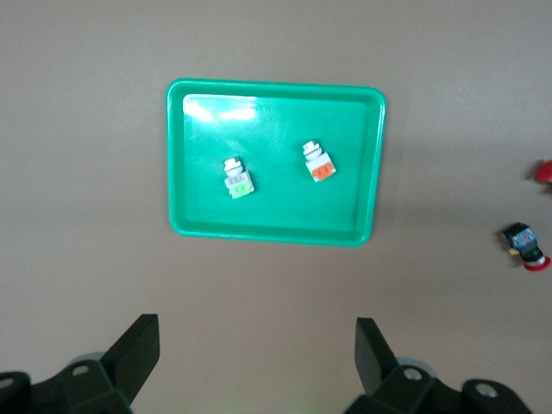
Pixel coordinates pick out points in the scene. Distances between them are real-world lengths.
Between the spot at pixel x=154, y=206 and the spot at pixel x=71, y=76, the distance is 24.4 cm.
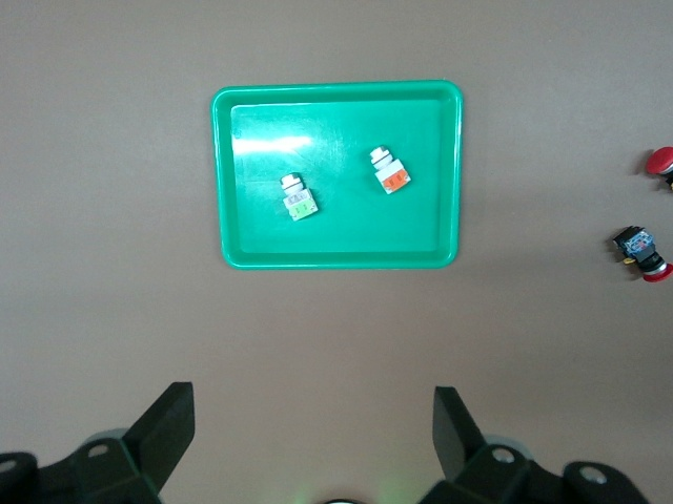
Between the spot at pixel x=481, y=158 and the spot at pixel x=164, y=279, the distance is 50.4 cm.
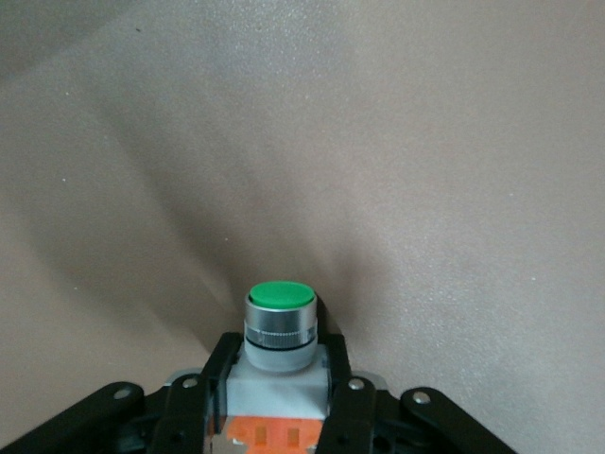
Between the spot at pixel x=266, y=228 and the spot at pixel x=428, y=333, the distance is 8.0 cm.
